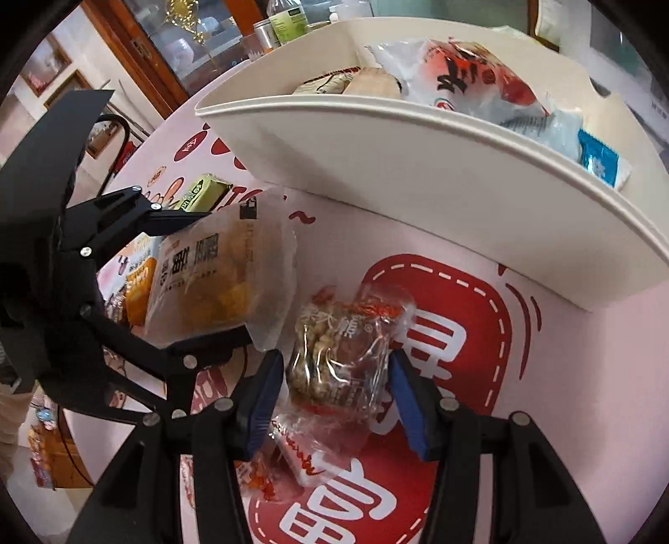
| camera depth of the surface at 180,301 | 12.0 centimetres |
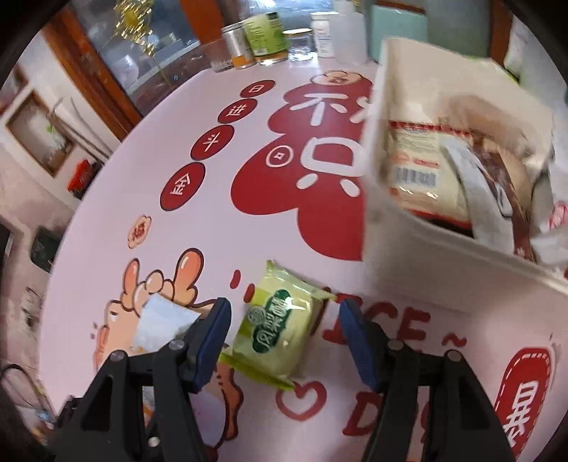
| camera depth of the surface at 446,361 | 5.9 centimetres |
